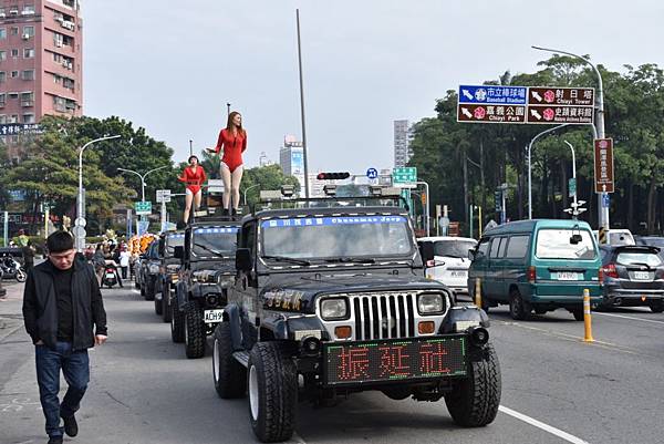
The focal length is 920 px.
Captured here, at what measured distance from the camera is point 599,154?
99.5 feet

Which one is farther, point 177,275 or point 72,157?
point 72,157

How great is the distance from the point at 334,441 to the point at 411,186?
4417cm

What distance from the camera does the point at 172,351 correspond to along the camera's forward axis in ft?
47.9

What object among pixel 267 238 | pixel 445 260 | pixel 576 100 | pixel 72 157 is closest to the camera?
pixel 267 238

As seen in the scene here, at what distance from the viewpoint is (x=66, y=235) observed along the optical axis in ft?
24.7

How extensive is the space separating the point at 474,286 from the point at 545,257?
3175 mm

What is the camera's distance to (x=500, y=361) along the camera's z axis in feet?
41.0

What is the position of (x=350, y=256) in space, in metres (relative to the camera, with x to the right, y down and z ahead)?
(0.18, 0.33, 8.84)

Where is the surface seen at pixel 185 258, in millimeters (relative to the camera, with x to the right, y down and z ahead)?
(-2427, 605, 15211)

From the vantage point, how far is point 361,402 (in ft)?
30.9

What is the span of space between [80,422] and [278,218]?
109 inches

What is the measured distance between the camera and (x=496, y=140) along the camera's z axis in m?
75.6

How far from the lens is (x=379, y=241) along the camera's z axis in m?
9.03

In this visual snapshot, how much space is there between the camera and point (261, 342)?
7.66 m

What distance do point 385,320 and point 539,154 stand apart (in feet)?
206

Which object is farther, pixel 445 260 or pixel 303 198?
pixel 445 260

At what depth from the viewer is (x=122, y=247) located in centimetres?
4316

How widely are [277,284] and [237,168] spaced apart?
287 inches

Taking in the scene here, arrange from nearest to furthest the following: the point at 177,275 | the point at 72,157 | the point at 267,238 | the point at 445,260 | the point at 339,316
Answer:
the point at 339,316
the point at 267,238
the point at 177,275
the point at 445,260
the point at 72,157

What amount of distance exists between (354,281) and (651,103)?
57.4 m

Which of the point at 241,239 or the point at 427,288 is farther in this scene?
the point at 241,239

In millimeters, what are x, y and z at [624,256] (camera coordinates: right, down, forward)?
(6715, 787, 21078)
